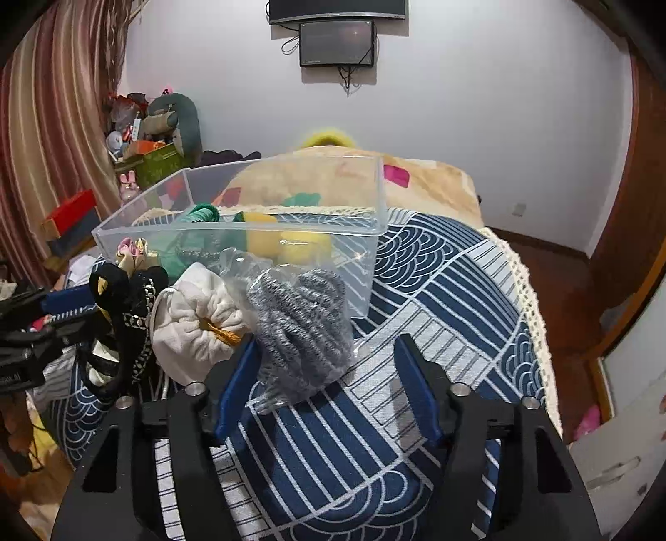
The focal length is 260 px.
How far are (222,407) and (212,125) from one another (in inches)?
71.72

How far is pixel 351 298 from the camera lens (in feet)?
0.527

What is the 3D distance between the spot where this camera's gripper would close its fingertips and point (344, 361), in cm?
1.2

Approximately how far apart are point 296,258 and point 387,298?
0.076m

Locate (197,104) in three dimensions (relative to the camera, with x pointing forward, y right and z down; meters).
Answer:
(1.282, -0.855, -1.145)

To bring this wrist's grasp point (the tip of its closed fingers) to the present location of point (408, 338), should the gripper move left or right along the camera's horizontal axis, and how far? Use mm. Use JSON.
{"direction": "right", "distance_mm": 36}

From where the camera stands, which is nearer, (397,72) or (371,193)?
(371,193)

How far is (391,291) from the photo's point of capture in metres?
0.186

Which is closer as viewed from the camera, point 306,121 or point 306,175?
point 306,175

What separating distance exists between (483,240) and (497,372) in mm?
149

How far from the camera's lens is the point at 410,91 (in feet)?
3.470

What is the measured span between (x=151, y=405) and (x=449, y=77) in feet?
5.143

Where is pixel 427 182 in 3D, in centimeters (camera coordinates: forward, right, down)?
(64.3, 28.1, -26.0)

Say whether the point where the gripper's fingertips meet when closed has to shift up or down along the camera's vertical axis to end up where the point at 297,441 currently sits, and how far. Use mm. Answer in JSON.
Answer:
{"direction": "down", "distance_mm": 49}

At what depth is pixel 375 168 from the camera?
0.799 feet

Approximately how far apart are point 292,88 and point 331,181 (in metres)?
1.324

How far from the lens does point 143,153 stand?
1.097 metres

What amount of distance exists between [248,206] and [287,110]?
1301mm

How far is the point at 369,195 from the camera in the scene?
0.918 ft

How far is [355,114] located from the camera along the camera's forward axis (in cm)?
121.7

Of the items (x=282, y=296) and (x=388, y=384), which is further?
(x=388, y=384)

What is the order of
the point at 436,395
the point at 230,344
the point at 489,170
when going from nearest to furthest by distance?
the point at 436,395
the point at 230,344
the point at 489,170

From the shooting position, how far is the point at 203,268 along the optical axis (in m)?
0.141

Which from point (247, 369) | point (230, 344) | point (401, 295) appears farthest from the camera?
point (401, 295)

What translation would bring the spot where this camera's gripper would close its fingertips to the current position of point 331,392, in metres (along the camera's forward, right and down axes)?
(0.007, 0.002, 0.030)

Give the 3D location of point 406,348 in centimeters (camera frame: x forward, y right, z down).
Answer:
(10.2, 3.4, 3.1)

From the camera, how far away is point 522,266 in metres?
0.201
